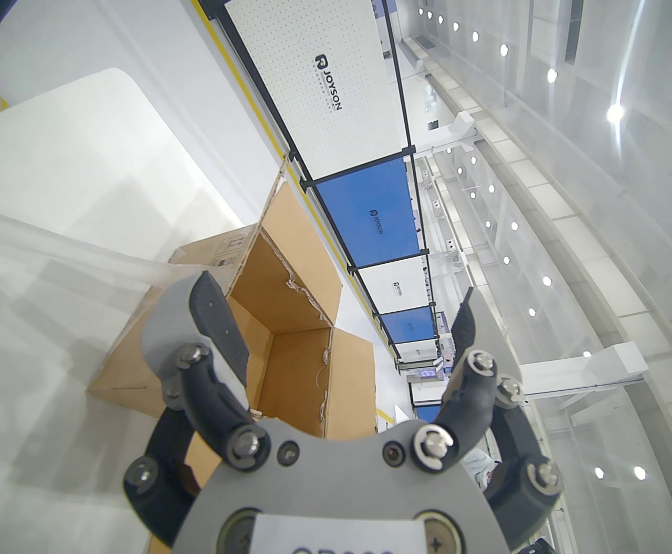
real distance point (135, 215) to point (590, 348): 635 centimetres
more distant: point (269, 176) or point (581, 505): point (581, 505)
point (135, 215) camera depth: 35 centimetres
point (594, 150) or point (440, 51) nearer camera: point (594, 150)
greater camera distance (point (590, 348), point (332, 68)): point (590, 348)
